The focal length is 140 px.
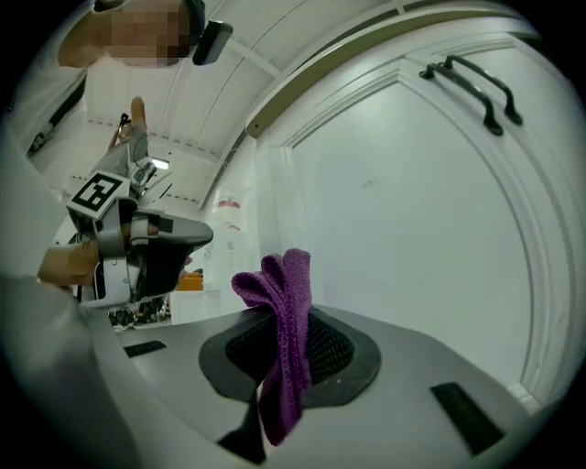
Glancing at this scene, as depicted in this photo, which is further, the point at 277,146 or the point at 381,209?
the point at 277,146

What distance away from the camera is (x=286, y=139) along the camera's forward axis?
0.21 m

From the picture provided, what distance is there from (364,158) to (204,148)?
3000 mm

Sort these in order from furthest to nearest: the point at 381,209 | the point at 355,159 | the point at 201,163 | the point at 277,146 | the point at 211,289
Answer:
the point at 201,163 → the point at 211,289 → the point at 277,146 → the point at 355,159 → the point at 381,209

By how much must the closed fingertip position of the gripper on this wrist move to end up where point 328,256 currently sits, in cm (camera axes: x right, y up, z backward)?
(4.3, 3.1, -3.4)

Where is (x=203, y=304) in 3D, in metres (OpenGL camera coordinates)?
(-0.680, -0.526, -0.866)

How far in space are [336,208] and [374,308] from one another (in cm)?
10.3

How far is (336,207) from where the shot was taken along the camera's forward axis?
14.1 centimetres

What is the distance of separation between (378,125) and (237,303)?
3.587ft

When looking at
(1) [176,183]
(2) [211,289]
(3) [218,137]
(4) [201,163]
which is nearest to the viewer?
(2) [211,289]

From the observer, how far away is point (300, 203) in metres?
0.17

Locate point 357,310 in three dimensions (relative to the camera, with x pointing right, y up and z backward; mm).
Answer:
(58, -70, -111)

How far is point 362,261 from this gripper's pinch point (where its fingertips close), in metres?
0.07

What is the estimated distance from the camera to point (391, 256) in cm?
10.0

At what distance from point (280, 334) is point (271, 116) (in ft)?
1.25

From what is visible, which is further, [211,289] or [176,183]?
[176,183]

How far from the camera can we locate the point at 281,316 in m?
0.08

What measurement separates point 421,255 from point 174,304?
4.075ft

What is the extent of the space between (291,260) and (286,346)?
58 millimetres

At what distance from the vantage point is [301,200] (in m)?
0.17

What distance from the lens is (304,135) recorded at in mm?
187

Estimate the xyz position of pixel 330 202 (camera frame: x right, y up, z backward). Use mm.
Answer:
(40, 35, -146)

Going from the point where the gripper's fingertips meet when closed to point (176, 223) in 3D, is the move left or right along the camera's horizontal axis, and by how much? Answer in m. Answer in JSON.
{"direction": "left", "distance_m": 0.136}

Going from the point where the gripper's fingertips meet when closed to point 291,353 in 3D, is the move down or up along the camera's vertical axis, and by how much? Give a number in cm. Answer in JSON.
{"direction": "down", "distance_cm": 2.5}

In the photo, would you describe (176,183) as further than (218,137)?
Yes

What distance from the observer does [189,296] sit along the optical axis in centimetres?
80.6

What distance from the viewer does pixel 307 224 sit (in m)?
0.16
